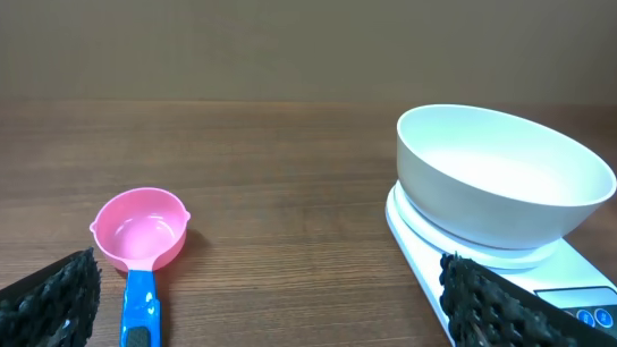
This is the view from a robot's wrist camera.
(1) Would a small pan to the left move the scale at (551, 271) closer to the edge of the picture?
Solution: Yes.
(2) If I flick the white bowl at (503, 180) sideways toward whichever left-or-right border of the image is farthest, does it go left or right?
Solution: Left.
